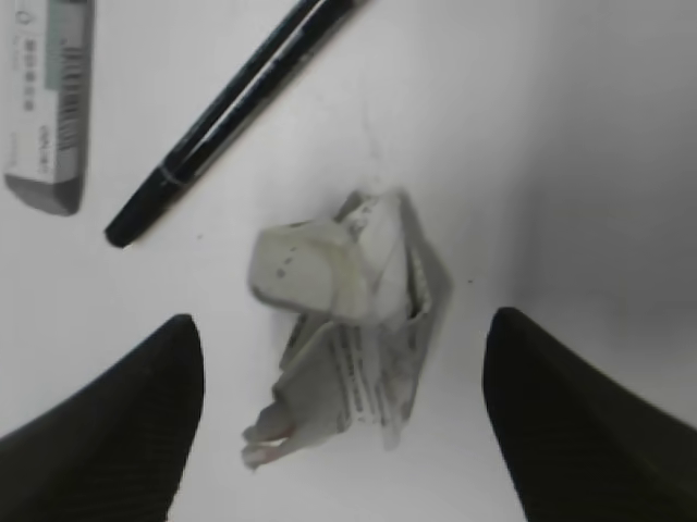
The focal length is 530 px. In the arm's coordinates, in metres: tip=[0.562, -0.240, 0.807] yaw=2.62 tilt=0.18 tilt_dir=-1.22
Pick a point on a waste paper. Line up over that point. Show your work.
Waste paper: pixel (349, 327)
Where the gripper would land: (348, 340)
Offset right in the picture ~ 0.000 m
Offset up in the picture ~ 0.004 m
Picture right, in the arm's axes = (cos(yaw), sin(yaw)) = (cos(2.62), sin(2.62)) = (-0.867, 0.498)
Picture up, in the arm's axes = (-sin(yaw), cos(yaw)) = (-0.498, -0.867)
Move = offset right * picture right + offset up * picture up = 0.000 * (-0.867, 0.498) + 0.004 * (-0.498, -0.867) = (-0.002, -0.003) m
New position = tip + move = (0.562, -0.240) + (-0.002, -0.003) = (0.560, -0.243) m
Length of the move = sqrt((-0.002)**2 + (-0.003)**2) = 0.004 m
Lined up to begin with (within 0.02 m)? 0.004 < 0.02, so yes
